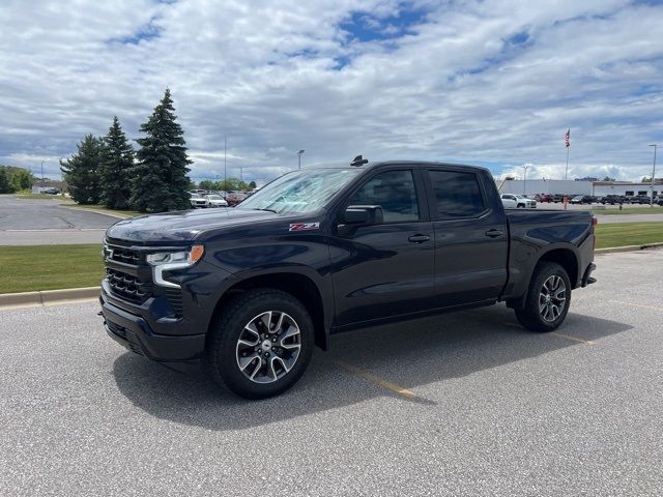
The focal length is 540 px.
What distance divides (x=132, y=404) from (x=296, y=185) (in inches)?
99.1

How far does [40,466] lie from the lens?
315 centimetres

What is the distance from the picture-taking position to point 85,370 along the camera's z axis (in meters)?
4.81

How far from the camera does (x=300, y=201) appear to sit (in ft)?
16.1

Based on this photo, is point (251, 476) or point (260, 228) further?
point (260, 228)

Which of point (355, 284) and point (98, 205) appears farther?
point (98, 205)

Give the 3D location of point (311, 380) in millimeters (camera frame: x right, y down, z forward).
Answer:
(-176, 1148, 4660)

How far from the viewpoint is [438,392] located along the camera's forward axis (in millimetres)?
4371

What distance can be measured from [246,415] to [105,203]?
152 feet

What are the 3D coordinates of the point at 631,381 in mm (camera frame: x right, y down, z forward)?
(2636, 1170, 4711)

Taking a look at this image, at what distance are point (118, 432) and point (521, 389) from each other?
314 centimetres

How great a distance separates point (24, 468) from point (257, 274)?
1.90m

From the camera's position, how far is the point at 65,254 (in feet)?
39.4

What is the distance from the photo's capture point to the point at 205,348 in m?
4.05

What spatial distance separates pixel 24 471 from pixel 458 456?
2.57 meters

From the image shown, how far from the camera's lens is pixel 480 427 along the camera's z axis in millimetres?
3752

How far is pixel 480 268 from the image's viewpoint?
218 inches

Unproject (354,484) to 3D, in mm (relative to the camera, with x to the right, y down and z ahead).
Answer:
(131, 1321, 3006)

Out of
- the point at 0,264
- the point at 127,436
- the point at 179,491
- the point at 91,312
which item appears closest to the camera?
the point at 179,491

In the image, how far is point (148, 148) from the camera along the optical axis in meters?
36.5

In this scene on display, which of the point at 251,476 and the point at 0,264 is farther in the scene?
the point at 0,264

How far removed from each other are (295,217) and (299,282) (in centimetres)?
53

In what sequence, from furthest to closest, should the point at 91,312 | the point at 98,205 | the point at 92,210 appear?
the point at 98,205
the point at 92,210
the point at 91,312
